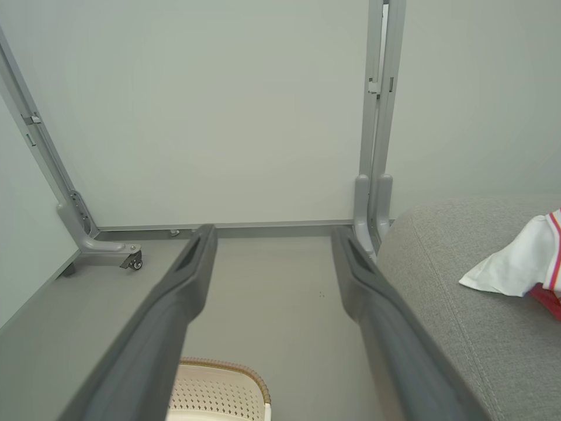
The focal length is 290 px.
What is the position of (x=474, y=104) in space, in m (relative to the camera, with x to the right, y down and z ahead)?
(0.489, -0.268, 0.740)

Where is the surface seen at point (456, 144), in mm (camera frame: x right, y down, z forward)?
(474, -179, 795)

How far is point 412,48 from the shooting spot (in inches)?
26.96

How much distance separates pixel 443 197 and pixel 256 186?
0.561 m

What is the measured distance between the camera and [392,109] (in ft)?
2.494

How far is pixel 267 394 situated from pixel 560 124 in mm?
948

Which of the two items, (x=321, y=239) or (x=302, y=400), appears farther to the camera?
(x=321, y=239)

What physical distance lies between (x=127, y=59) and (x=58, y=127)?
331mm

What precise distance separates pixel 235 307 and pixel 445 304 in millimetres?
547

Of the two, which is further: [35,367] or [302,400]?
[35,367]

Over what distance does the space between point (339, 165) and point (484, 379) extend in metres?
0.649

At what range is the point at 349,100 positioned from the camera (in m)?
0.758

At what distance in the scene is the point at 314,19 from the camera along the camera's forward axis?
666 mm

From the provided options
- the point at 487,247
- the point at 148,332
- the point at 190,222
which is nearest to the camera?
the point at 148,332

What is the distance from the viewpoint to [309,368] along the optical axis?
621 mm

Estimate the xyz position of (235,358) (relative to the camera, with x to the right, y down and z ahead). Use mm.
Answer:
(-104, 339, 648)

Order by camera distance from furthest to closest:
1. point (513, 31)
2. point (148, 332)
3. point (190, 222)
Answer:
1. point (190, 222)
2. point (513, 31)
3. point (148, 332)

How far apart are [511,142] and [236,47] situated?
0.761 meters

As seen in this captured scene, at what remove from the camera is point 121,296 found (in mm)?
836

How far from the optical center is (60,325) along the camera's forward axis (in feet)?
2.493

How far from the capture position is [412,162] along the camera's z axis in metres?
0.831

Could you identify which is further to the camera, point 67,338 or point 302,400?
point 67,338

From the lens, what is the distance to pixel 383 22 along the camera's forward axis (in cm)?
66.6
